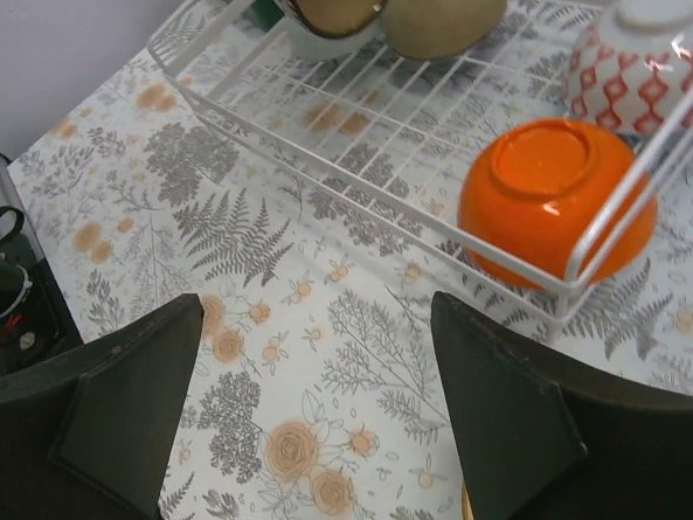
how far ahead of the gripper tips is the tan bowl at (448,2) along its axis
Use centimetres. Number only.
31.3
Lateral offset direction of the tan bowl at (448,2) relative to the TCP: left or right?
right
